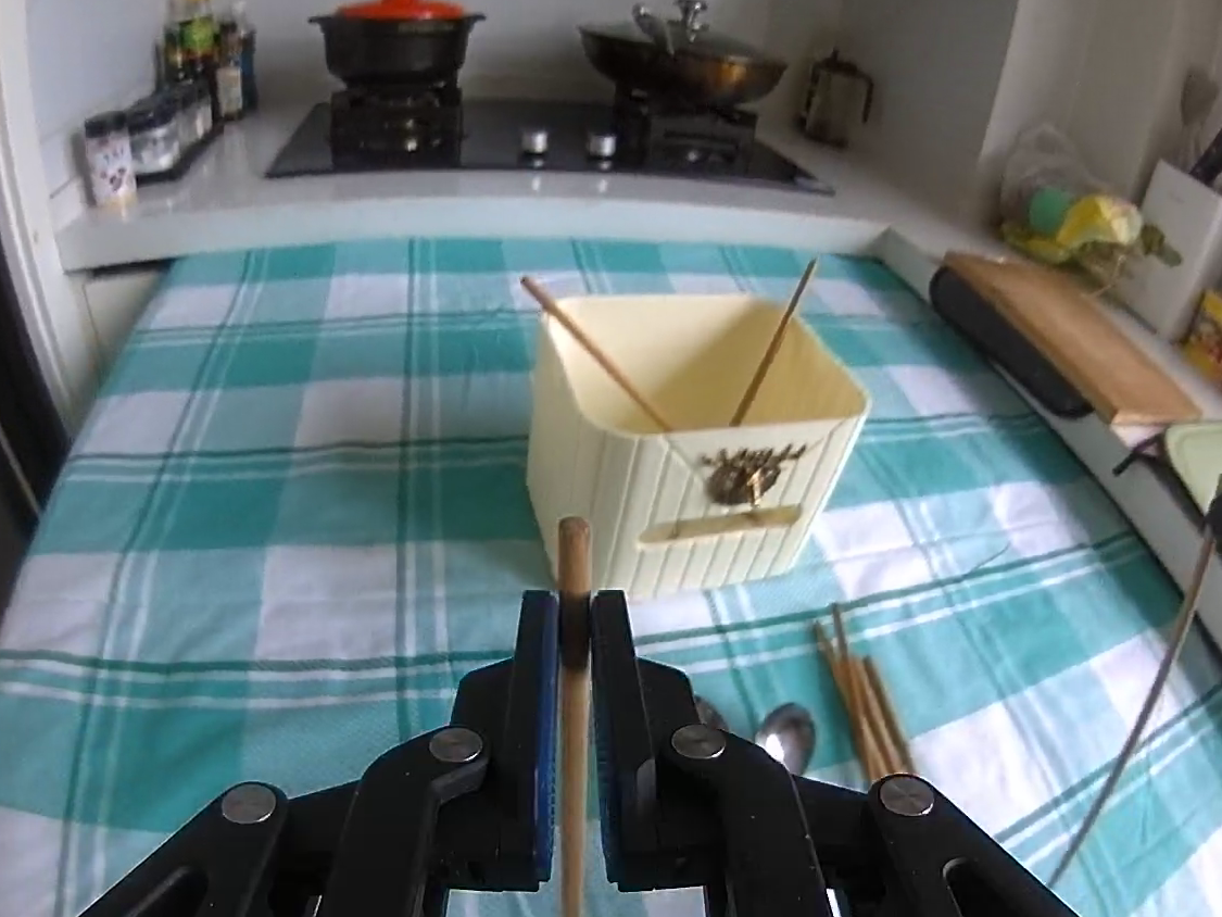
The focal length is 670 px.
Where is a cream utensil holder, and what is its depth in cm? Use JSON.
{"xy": [708, 502], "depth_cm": 33.0}
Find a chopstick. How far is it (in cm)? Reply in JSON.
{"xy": [557, 306], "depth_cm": 37.0}
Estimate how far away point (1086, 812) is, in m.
0.264
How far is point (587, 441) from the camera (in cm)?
30.8
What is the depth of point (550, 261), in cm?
68.8
